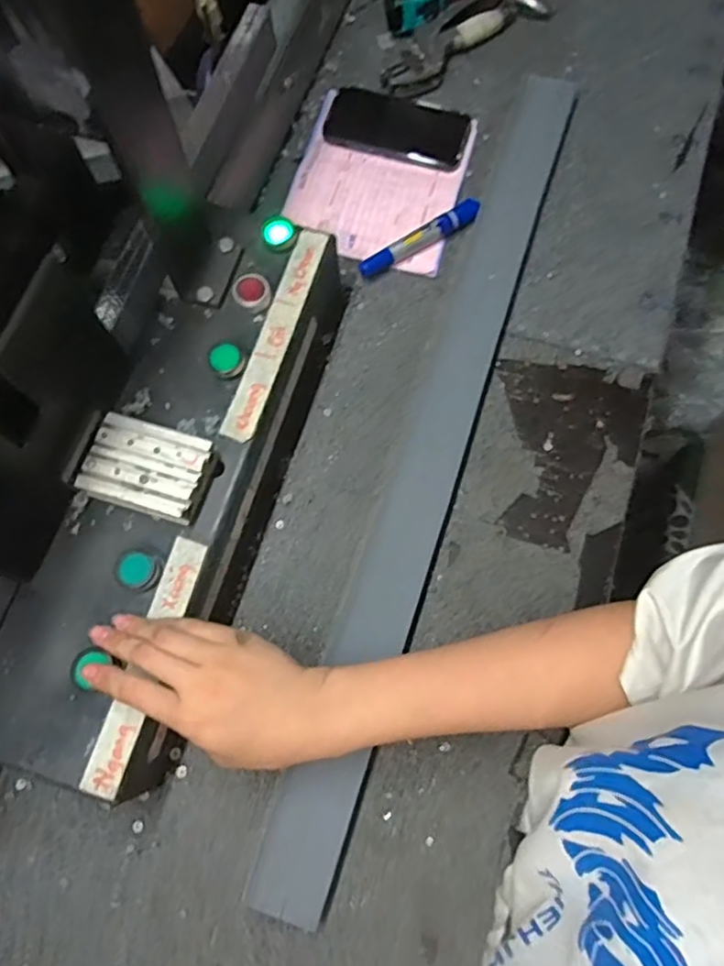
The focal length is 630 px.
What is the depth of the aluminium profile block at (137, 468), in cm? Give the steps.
Edge pixels: (88, 450), (208, 487)
True span parallel to the image plane ~ 8.9 cm
Span in the image = sqrt((208 - 88)**2 + (487 - 450)**2) = 126 px
Distance = focal length * true span / span in the image = 630 * 8.9 / 126 = 44.5 cm
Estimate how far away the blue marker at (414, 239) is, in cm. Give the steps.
Edge pixels: (361, 276), (480, 204)
True span parallel to the image plane ~ 13.4 cm
Span in the image = sqrt((480 - 361)**2 + (276 - 204)**2) = 139 px
Distance = focal length * true span / span in the image = 630 * 13.4 / 139 = 60.7 cm
